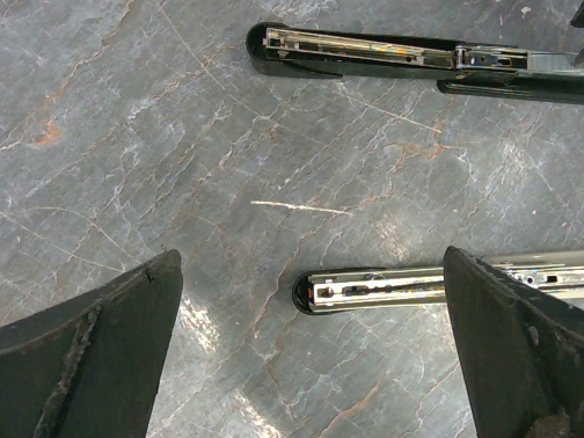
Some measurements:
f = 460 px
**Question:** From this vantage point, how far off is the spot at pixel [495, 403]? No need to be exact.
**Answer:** 105 millimeters

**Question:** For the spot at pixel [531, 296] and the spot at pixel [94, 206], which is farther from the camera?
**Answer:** the spot at pixel [94, 206]

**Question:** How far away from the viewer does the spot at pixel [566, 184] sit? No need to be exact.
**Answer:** 330 millimeters

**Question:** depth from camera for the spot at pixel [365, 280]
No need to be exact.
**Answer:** 284 millimeters

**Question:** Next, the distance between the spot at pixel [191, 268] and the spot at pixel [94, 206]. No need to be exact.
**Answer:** 72 millimeters

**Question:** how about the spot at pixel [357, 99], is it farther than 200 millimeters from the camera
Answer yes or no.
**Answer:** yes

